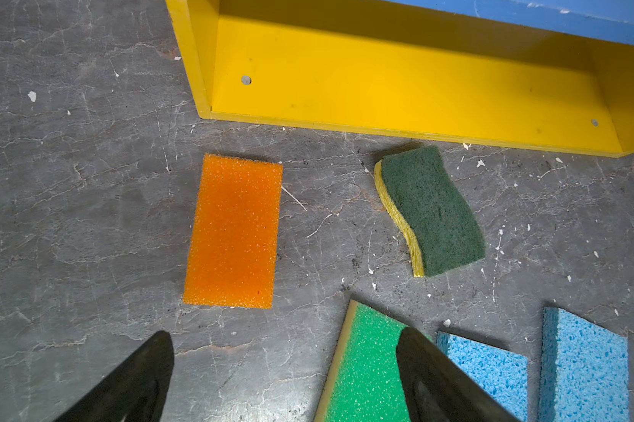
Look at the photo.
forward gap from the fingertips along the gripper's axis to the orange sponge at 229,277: 9 centimeters.
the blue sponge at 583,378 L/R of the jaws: Right.
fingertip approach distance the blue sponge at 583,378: 8 centimeters.
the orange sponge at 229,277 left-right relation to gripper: Left.
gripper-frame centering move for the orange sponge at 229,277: Left by 4 centimeters, down by 5 centimeters.
